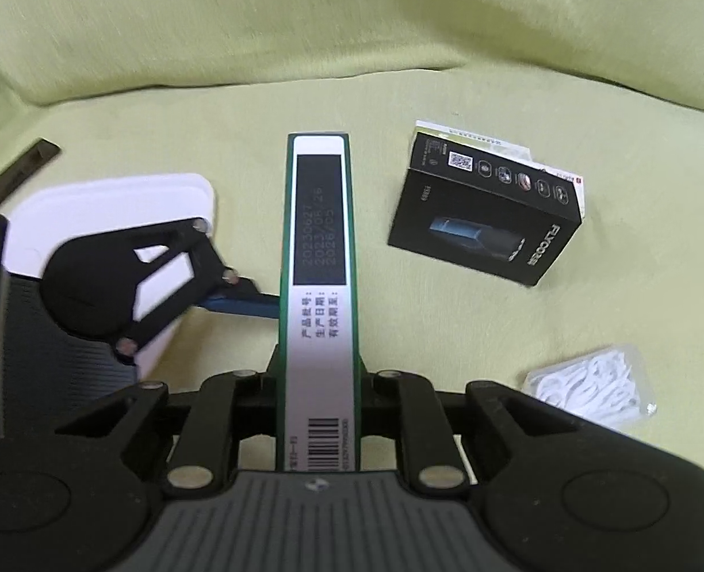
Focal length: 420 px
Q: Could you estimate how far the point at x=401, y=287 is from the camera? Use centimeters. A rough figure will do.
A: about 27 cm
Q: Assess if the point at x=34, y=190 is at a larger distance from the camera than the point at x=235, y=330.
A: yes
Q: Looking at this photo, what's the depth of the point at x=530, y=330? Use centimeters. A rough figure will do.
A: about 25 cm
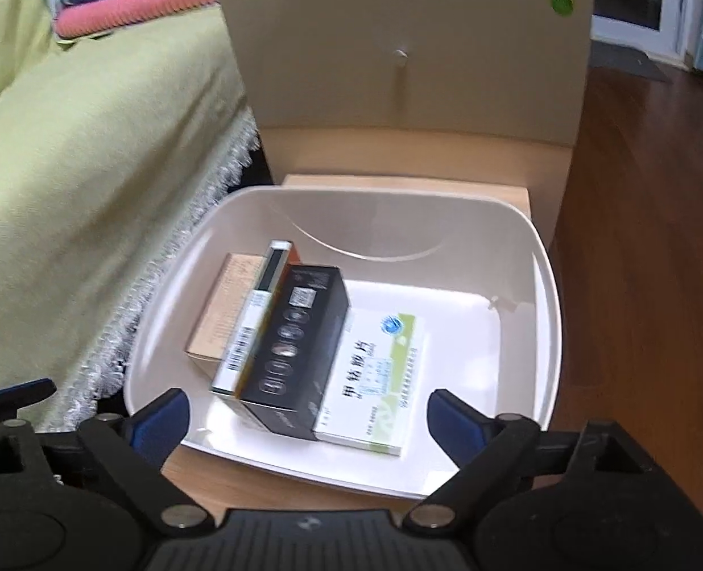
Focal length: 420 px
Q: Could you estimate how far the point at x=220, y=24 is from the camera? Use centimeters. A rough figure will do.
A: about 63 cm
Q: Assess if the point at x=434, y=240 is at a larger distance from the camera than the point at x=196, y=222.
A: no
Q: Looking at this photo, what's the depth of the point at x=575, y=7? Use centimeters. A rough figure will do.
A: about 30 cm
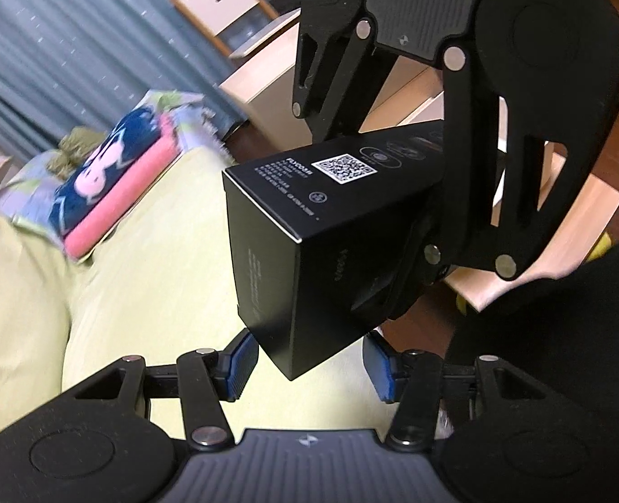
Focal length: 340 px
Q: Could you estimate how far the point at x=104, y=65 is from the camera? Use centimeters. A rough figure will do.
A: about 137 cm
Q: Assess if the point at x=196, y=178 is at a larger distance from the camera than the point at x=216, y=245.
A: yes
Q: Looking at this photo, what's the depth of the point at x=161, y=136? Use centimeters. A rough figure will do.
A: about 91 cm
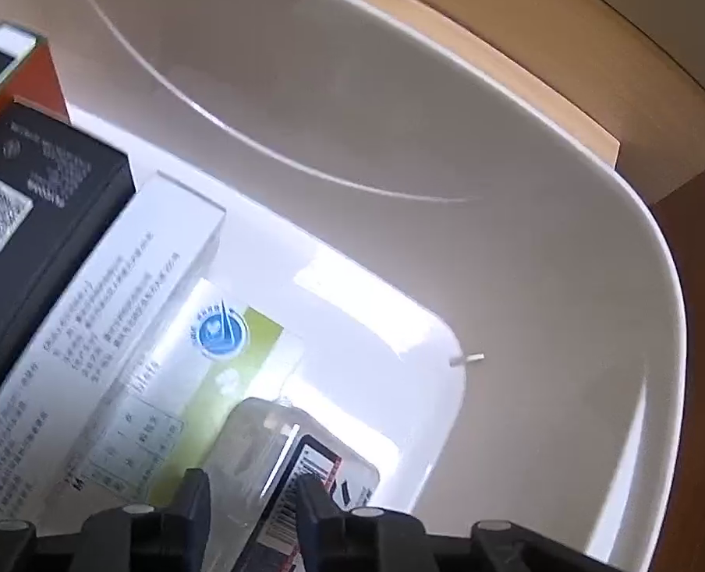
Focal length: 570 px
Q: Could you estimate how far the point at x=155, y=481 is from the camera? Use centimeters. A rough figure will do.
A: about 17 cm
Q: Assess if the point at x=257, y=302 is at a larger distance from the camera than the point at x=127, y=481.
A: yes
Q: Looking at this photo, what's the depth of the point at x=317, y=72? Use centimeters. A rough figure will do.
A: about 17 cm
